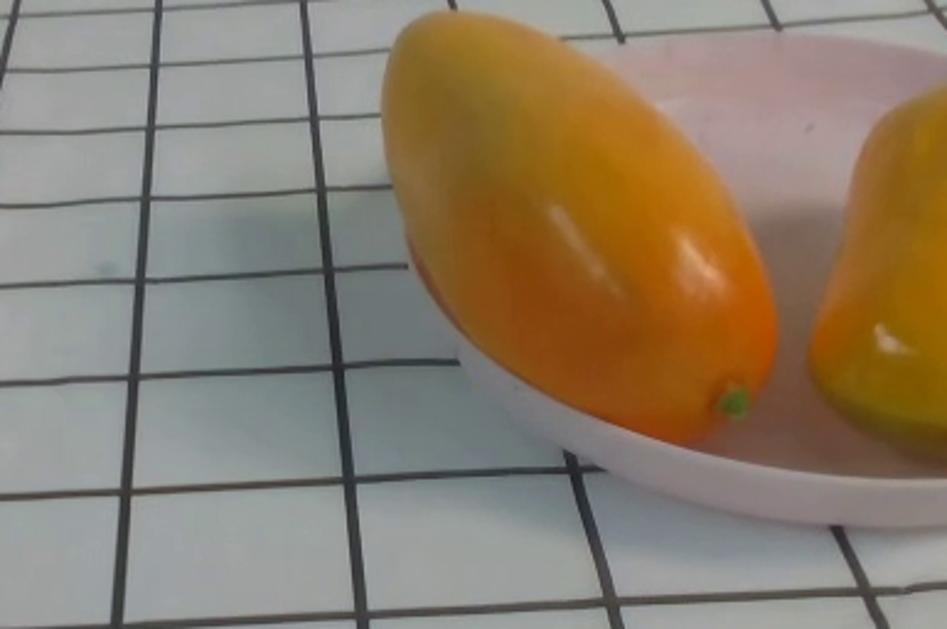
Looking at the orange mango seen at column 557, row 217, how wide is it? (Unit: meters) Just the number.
0.059
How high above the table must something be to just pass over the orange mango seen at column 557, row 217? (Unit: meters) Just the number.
0.061
